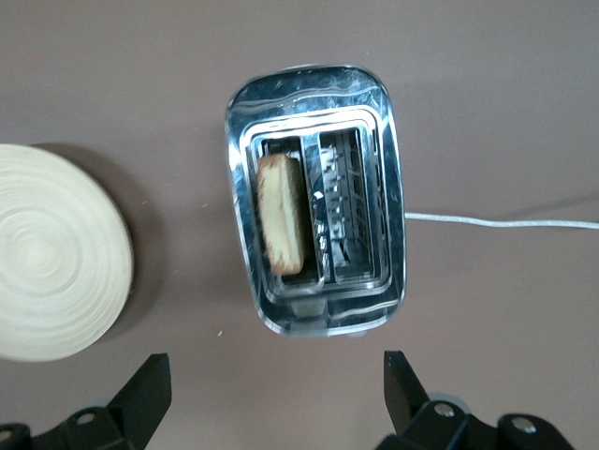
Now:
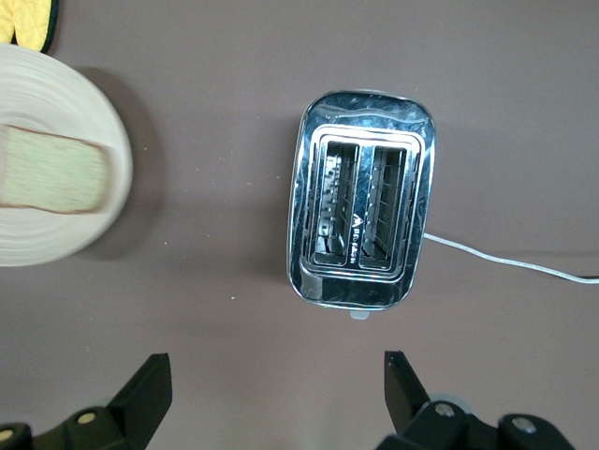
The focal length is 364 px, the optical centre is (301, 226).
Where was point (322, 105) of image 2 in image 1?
[242, 99]
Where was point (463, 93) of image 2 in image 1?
[422, 43]
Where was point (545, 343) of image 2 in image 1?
[581, 305]
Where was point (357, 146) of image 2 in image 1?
[299, 138]
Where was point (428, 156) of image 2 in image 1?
[386, 129]
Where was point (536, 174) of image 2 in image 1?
[529, 117]
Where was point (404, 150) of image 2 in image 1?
[357, 129]
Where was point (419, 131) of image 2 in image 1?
[369, 102]
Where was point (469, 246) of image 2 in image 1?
[469, 216]
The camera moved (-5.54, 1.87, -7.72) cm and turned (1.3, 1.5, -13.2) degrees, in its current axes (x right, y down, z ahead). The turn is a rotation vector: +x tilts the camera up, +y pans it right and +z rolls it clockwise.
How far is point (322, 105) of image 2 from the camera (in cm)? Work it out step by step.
Same point in image 1: (242, 99)
Lens distortion: small
With the camera's turn undone = (242, 99) rotated by (-1.3, -1.5, 13.2) degrees = (262, 97)
Disparity in x = 262 - 322 = -60 px
Pixels from centre = 262 - 301 = -39 px
Depth = (focal length * move right - pixels from centre * move ahead) / disparity = (364 * (-5.54) - (-39) * (-7.72)) / (-60) = (-2016.56 - 301.08) / (-60) = -2317.64 / (-60) = 38.6 cm
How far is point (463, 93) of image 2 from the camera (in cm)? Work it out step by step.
Same point in image 1: (422, 43)
Lens distortion: small
With the camera's turn undone = (422, 43) rotated by (-1.3, -1.5, 13.2) degrees = (447, 85)
Disparity in x = 447 - 463 = -16 px
Pixels from centre = 447 - 301 = 146 px
Depth = (focal length * move right - pixels from centre * move ahead) / disparity = (364 * (-5.54) - 146 * (-7.72)) / (-16) = (-2016.56 - (-1127.12)) / (-16) = -889.44 / (-16) = 55.6 cm
